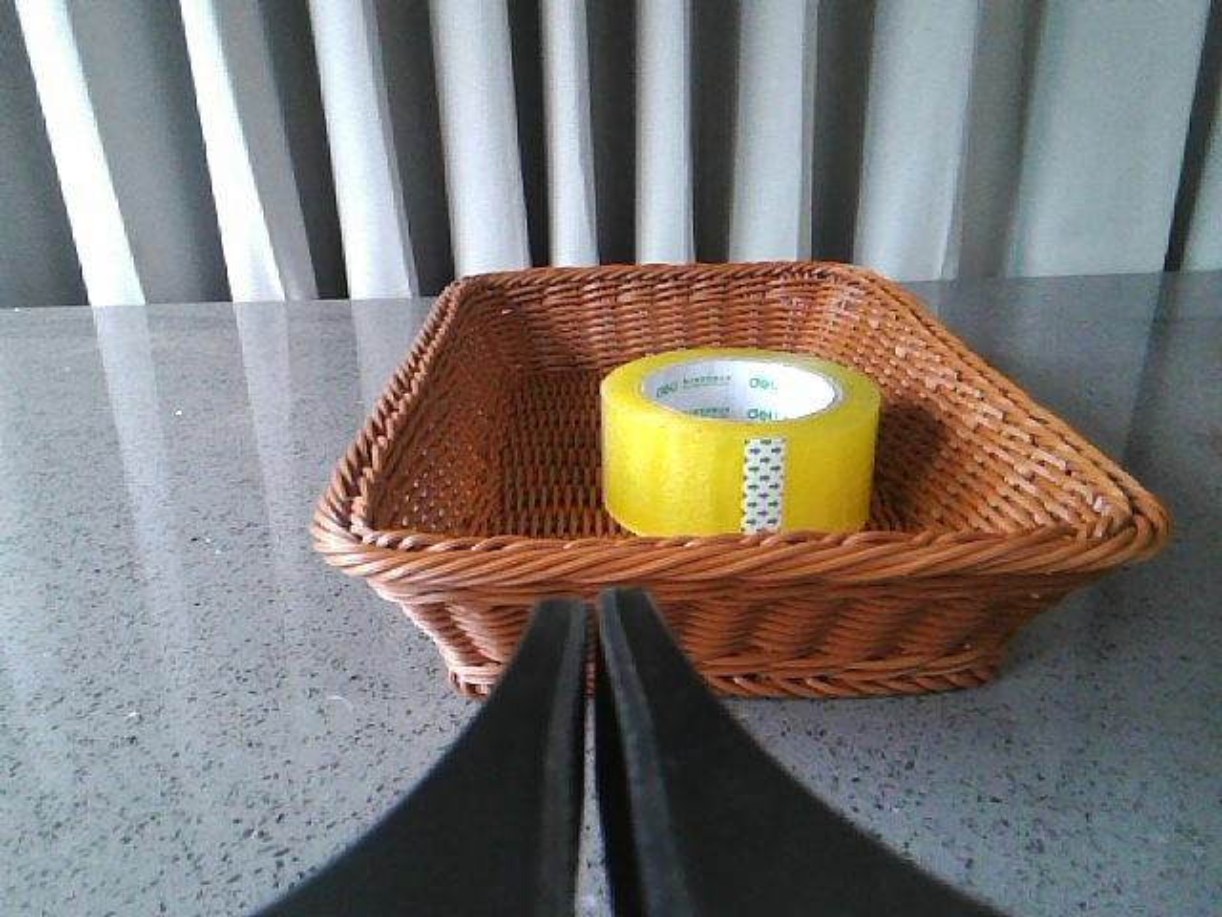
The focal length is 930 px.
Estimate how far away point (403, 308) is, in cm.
73.7
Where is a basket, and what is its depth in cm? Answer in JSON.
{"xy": [480, 562], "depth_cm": 24.3}
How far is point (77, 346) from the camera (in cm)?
66.3
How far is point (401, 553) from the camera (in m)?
0.246
